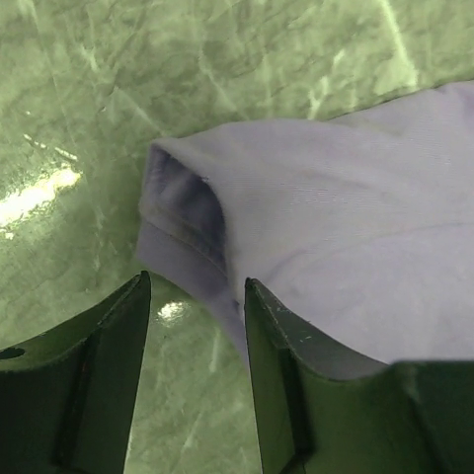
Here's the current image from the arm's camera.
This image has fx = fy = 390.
fingertip-to-lavender cloth at (381, 217) lateral offset:
9.4 cm to the right.
the lavender cloth at (381, 217) along-axis distance ahead of gripper:
5.7 cm.
